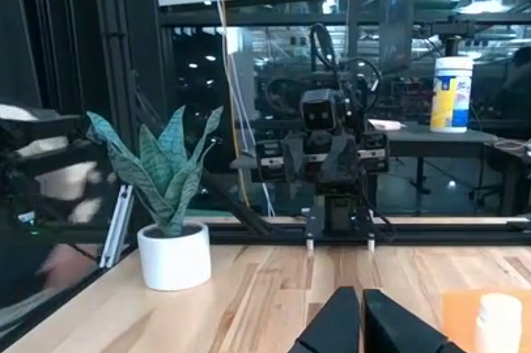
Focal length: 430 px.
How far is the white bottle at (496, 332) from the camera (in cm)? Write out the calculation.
Real size ~ 3.9 cm
Edges: (477, 331), (521, 334)
Apparent size = sqrt((521 - 477)**2 + (334 - 331)**2) = 44 px
Depth = focal length * real size / apparent size = 430 * 3.9 / 44 = 38.1 cm
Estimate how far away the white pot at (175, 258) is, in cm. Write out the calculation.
Real size ~ 9.3 cm
Edges: (141, 260), (210, 252)
Apparent size = sqrt((210 - 141)**2 + (260 - 252)**2) = 69 px
Depth = focal length * real size / apparent size = 430 * 9.3 / 69 = 58.0 cm
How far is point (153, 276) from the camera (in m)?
0.584
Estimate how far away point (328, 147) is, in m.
0.566
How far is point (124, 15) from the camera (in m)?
0.690
